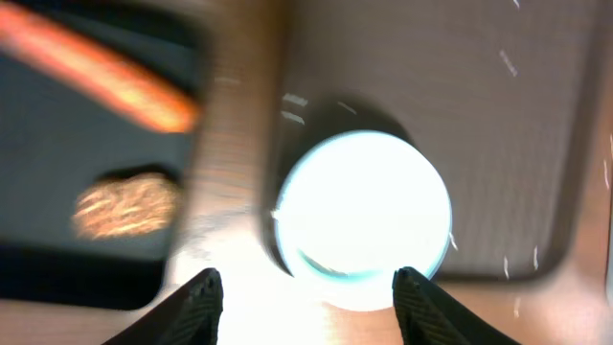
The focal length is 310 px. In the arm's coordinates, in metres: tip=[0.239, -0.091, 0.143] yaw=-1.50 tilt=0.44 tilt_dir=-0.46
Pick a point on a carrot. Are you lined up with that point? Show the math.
Carrot: pixel (39, 42)
Spot straight below the gripper: (261, 201)
Gap right in the picture ≈ -0.137 m
Gap up in the picture ≈ 0.104 m
Picture right, in the arm's axes = (cos(yaw), sin(yaw)) = (cos(-1.50), sin(-1.50)) = (0.071, -0.997)
Picture up, in the arm's axes = (-sin(yaw), cos(yaw)) = (0.997, 0.071)
Move = gap right · picture right + gap up · picture up = -0.137 · (0.071, -0.997) + 0.104 · (0.997, 0.071) = (0.094, 0.144) m
New position = tip + move = (0.239, -0.091) + (0.094, 0.144) = (0.333, 0.053) m
Length of the move = √(0.094² + 0.144²) = 0.172 m
Lined up (within 0.02 m)? 0.172 ≥ 0.02, so no
